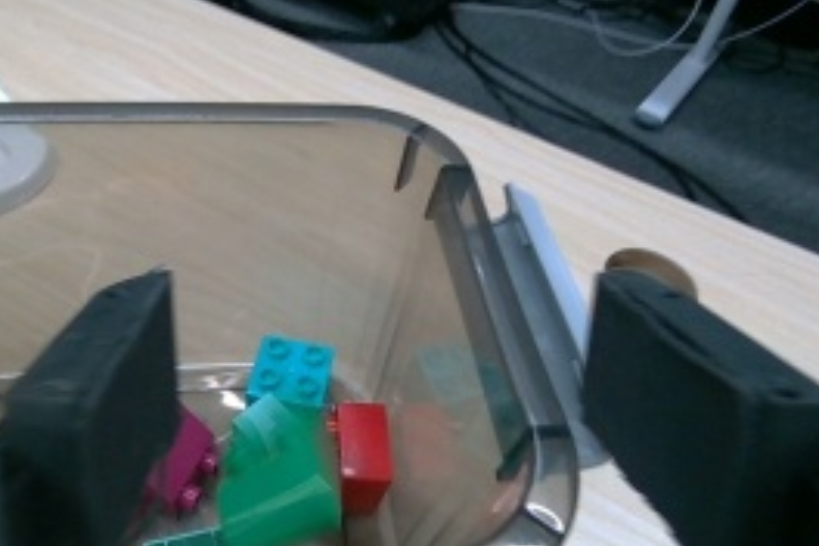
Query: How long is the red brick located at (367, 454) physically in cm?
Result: close to 4.2 centimetres
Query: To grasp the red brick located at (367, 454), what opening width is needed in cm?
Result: Probably around 2.0 centimetres.
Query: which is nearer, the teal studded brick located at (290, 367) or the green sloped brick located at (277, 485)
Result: The green sloped brick is closer.
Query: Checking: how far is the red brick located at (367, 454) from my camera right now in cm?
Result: Looks like 24.9 centimetres.
